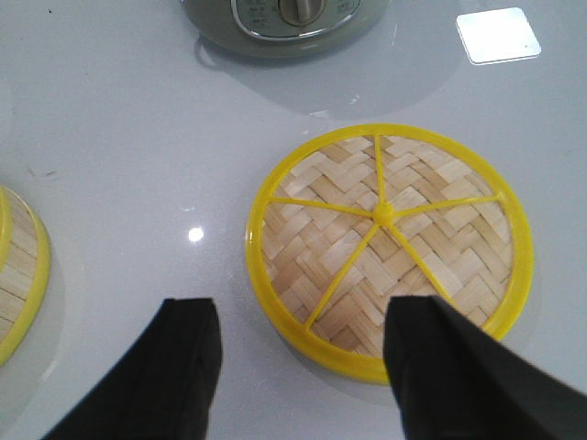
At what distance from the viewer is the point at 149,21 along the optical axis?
1.807 feet

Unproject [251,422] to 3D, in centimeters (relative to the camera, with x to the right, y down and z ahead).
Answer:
(-2.7, 14.8, 31.6)

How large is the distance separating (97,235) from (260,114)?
19.3cm

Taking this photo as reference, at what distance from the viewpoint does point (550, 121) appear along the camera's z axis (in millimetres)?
418

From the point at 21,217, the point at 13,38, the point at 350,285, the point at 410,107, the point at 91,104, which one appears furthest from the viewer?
the point at 13,38

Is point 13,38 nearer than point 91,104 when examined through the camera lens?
No

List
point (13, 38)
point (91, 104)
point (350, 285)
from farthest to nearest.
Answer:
1. point (13, 38)
2. point (91, 104)
3. point (350, 285)

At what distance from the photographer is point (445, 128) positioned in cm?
42.6

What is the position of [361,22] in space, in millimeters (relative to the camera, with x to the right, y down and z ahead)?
(71, -187, 455)

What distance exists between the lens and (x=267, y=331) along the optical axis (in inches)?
13.68

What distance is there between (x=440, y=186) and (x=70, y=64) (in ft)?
1.428

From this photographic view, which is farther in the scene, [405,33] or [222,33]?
[405,33]

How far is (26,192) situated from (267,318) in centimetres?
27.0

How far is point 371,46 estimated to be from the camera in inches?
19.33

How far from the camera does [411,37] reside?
1.614 ft

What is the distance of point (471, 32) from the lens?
1.594 feet

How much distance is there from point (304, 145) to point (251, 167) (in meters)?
0.055

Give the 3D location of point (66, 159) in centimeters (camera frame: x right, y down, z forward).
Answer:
(-22.3, -4.9, 45.4)

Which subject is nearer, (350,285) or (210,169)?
(350,285)

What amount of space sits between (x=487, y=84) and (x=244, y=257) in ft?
0.957

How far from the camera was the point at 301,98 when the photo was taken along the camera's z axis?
46.4cm

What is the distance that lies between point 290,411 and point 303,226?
0.133 m

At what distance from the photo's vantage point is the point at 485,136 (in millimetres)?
417
